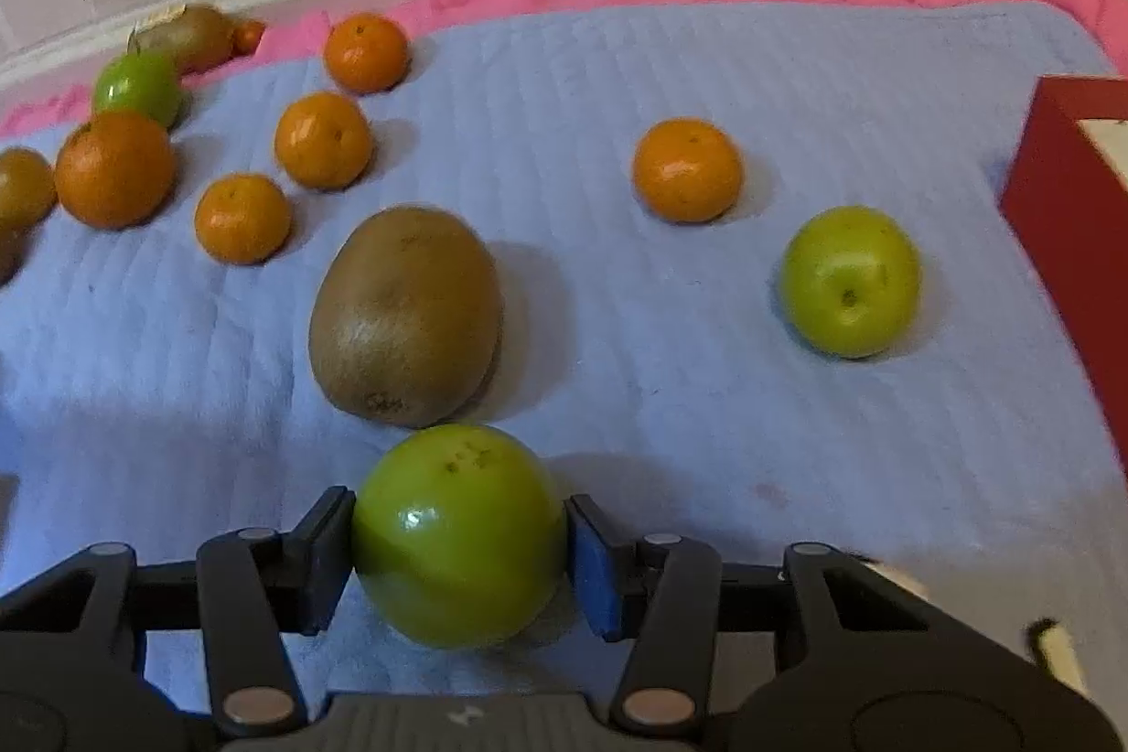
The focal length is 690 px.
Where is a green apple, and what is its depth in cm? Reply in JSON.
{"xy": [456, 521], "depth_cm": 12.4}
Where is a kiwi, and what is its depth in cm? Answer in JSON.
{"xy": [405, 315], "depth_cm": 18.5}
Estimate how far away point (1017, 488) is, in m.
0.16
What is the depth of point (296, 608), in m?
0.10
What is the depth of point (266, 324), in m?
0.24
